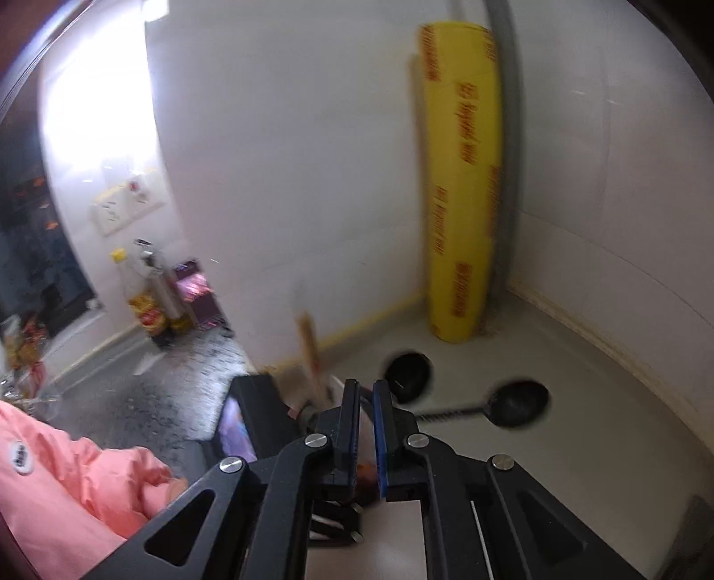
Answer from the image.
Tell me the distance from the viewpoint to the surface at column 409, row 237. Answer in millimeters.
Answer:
396
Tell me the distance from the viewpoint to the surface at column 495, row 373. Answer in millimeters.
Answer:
391
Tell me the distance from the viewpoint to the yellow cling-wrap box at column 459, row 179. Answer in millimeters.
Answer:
284
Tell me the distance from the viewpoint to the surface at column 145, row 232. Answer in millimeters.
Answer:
445
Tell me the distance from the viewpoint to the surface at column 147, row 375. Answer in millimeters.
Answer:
450
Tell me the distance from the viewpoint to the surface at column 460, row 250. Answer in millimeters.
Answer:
343
